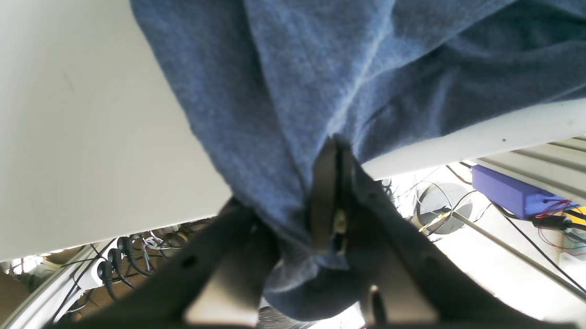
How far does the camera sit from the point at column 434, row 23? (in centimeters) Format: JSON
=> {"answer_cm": 14.6}
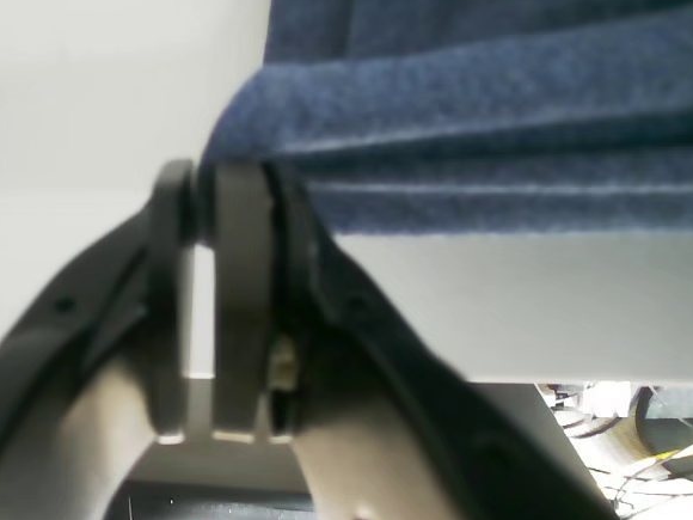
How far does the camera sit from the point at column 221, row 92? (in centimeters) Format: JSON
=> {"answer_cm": 18.2}
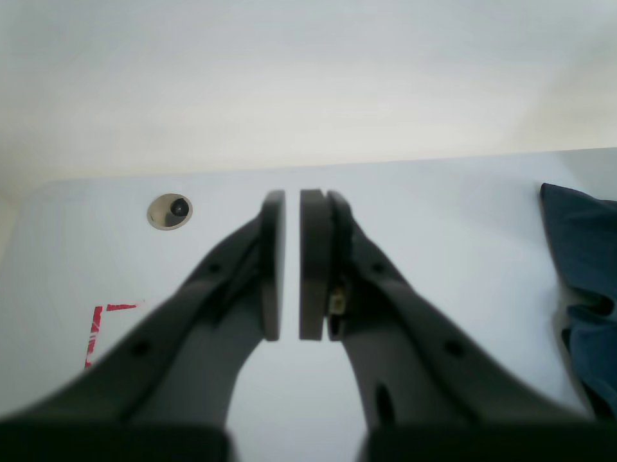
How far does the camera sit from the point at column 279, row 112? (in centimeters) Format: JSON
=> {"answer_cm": 55.6}
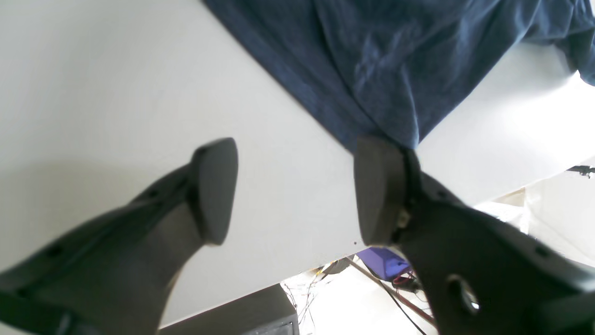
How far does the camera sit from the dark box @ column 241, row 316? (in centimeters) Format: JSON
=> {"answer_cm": 52.7}
